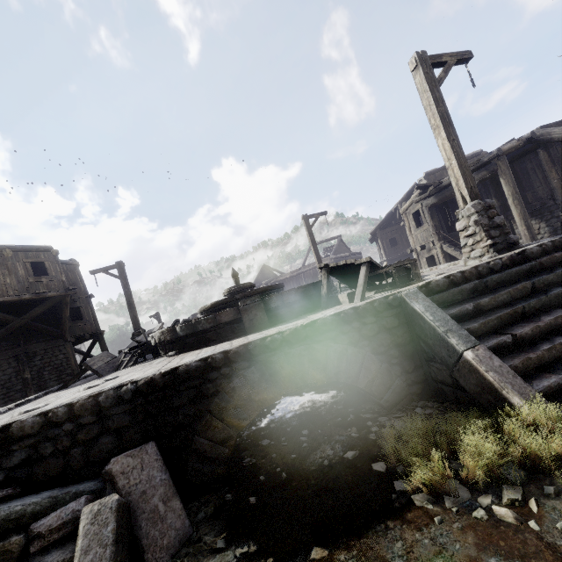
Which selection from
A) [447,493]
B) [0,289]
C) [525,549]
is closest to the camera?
[525,549]

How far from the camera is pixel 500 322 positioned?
3.93 meters

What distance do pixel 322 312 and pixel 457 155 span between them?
4391 mm

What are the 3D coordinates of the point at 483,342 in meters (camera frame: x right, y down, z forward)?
(2.66, 0.81, 3.70)

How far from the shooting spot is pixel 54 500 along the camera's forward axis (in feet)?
9.39

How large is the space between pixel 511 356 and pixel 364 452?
223cm

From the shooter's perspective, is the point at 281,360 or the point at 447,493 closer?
the point at 447,493

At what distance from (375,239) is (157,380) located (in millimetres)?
31502

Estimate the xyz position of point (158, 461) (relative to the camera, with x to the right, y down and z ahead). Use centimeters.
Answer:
(-142, 210, 327)

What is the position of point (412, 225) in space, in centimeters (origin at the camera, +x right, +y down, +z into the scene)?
(831, -353, 1778)

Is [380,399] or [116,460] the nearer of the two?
[116,460]

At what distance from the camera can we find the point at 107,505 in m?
2.56

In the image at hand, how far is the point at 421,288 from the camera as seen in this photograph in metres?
4.46

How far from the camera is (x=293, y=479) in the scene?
330 centimetres

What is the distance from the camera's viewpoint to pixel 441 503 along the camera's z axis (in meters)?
2.37

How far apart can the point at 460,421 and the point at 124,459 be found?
12.0 ft

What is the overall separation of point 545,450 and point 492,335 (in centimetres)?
170

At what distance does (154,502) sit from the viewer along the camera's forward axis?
2.94 meters

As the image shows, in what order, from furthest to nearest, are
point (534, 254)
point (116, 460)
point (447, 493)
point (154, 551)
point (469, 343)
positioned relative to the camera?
1. point (534, 254)
2. point (469, 343)
3. point (116, 460)
4. point (154, 551)
5. point (447, 493)

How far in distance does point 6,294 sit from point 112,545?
1842 cm

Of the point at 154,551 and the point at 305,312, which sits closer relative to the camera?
the point at 154,551

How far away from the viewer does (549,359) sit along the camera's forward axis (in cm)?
347

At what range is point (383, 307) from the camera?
4309mm
